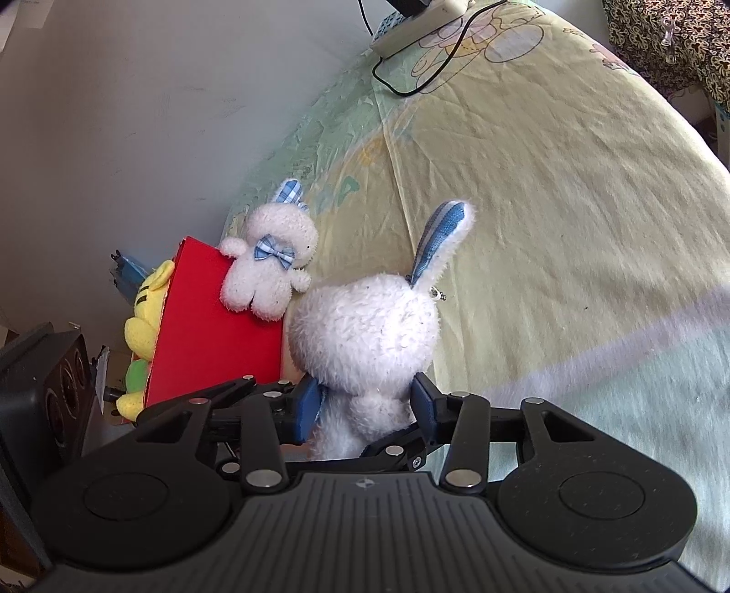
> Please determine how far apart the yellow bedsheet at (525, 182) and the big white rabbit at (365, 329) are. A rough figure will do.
Approx. 0.14 m
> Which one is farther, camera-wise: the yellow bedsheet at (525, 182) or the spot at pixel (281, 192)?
The spot at pixel (281, 192)
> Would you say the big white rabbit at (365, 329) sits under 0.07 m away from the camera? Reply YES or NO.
NO
